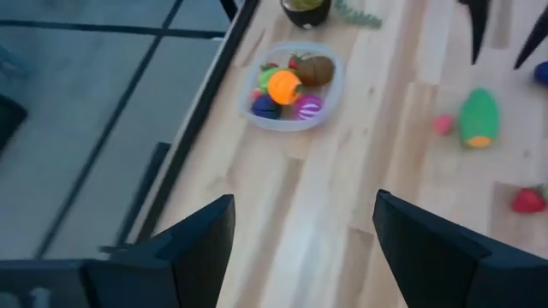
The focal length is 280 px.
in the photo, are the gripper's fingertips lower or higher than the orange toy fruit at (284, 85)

lower

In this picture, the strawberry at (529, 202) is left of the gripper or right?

right

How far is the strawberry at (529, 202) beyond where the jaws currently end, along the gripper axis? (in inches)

7.9 in

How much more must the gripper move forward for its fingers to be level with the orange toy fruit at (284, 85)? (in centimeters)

35.4 cm

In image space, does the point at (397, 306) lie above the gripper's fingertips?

no

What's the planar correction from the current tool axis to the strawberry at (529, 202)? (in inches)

right 11.7 in, then down 4.4 in

